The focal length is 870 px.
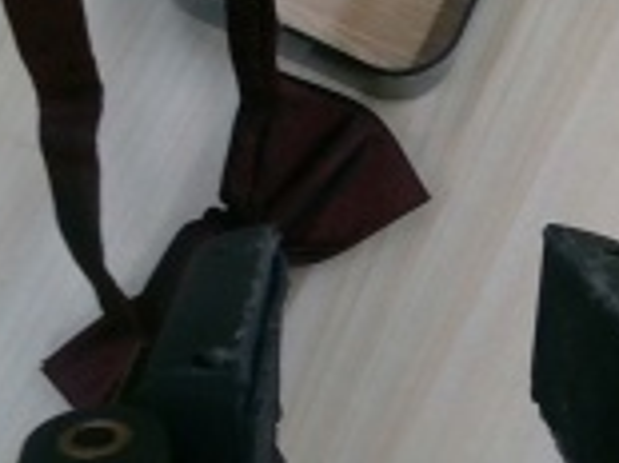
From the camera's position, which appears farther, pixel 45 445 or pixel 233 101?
pixel 233 101

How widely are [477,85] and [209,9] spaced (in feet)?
0.270

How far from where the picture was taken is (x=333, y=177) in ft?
0.811

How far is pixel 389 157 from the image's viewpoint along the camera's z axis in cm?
24.8

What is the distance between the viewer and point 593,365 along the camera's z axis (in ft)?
0.288

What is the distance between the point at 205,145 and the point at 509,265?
98mm

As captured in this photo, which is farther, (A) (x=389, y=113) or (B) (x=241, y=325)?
(A) (x=389, y=113)

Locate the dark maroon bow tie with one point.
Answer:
[309, 173]

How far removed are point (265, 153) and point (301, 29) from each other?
0.039 m

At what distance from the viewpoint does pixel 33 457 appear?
69mm

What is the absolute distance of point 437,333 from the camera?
0.253 metres

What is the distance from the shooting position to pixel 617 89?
0.257 meters

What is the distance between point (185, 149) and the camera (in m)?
0.266

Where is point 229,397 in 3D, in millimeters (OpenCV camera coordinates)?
(-7, 14, 75)

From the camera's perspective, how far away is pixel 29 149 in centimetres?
27.0

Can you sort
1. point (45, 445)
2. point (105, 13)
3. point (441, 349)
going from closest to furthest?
point (45, 445) → point (441, 349) → point (105, 13)

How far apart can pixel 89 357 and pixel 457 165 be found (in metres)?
0.122

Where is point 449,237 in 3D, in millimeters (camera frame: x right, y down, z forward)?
(42, 2, 256)
